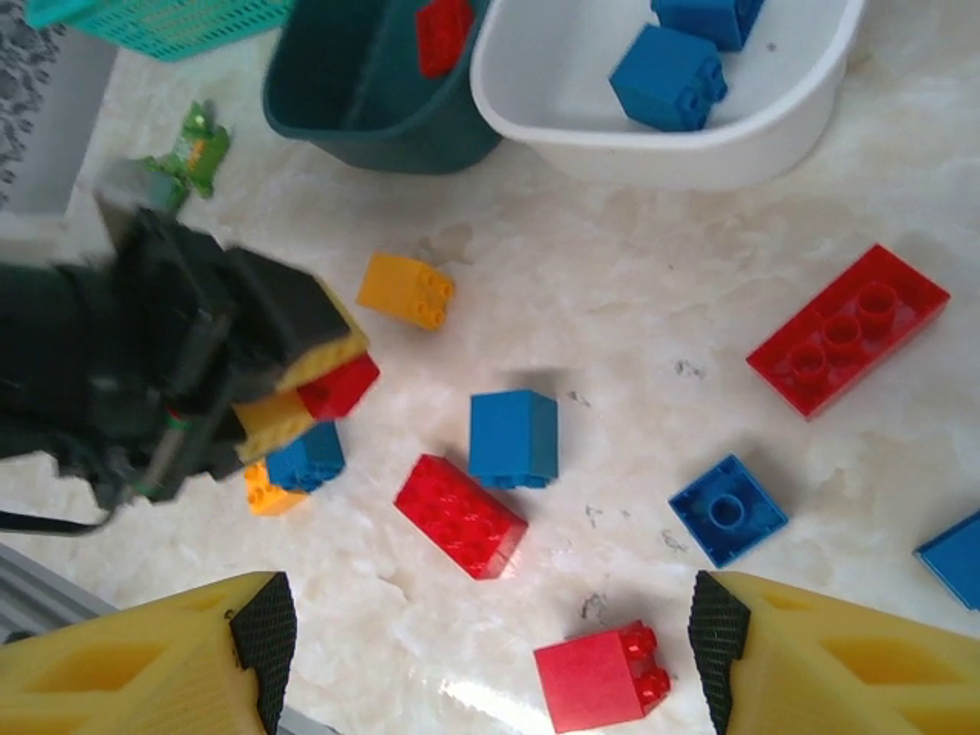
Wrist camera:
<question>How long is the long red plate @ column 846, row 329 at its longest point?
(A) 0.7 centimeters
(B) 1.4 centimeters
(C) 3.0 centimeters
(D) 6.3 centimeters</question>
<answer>(D) 6.3 centimeters</answer>
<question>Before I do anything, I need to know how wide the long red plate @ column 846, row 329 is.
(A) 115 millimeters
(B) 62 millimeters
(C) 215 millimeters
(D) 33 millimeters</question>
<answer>(D) 33 millimeters</answer>
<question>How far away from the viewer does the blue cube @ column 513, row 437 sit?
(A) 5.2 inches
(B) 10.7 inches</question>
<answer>(B) 10.7 inches</answer>
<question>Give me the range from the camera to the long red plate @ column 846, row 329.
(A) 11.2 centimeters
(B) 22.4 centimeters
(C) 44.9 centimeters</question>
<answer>(B) 22.4 centimeters</answer>
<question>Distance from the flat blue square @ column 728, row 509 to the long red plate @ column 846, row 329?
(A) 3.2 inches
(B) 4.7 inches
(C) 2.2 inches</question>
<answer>(A) 3.2 inches</answer>
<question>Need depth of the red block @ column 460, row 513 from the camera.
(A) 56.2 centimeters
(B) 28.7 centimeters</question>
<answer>(B) 28.7 centimeters</answer>
